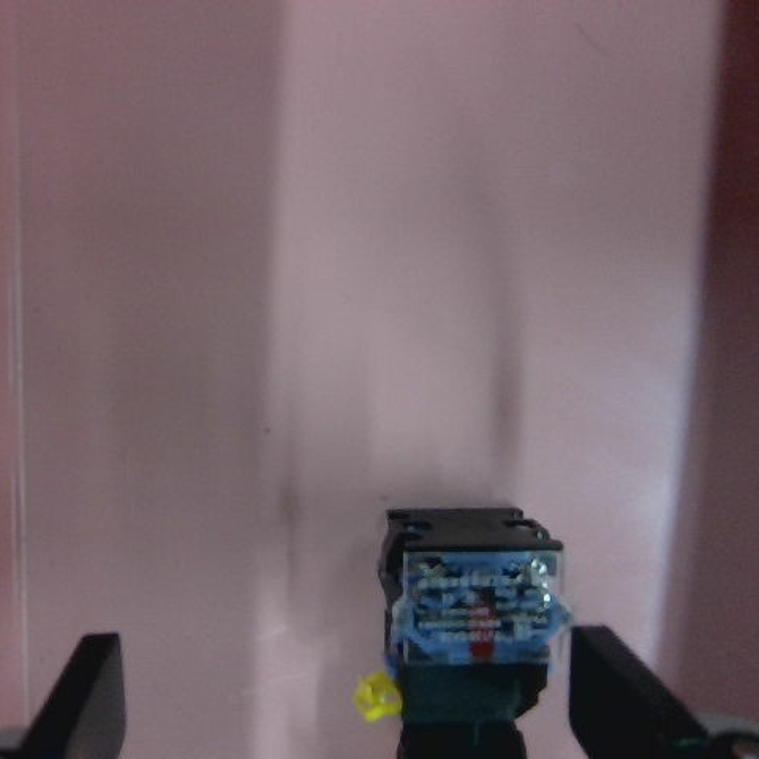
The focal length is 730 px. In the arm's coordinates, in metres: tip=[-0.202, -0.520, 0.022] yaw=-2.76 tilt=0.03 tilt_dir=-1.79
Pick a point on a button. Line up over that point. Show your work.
Button: at (473, 607)
Going straight down, the gripper lands at: (335, 617)
Error right in the image: about 0.026 m
Error up in the image: about 0.013 m
Image right, in the arm's axes = (cos(yaw), sin(yaw)) = (cos(-2.76), sin(-2.76)) = (-0.928, -0.372)
Image up, in the arm's axes = (-sin(yaw), cos(yaw)) = (0.372, -0.928)
Move = error right * image right + error up * image up = 0.026 * (-0.928, -0.372) + 0.013 * (0.372, -0.928) = (-0.019, -0.022) m
New position = tip + move = (-0.202, -0.520) + (-0.019, -0.022) = (-0.221, -0.542) m
Length of the move = sqrt((-0.019)^2 + (-0.022)^2) = 0.029 m
Lined up already (within 0.02 m)? 0.029 >= 0.02, so no
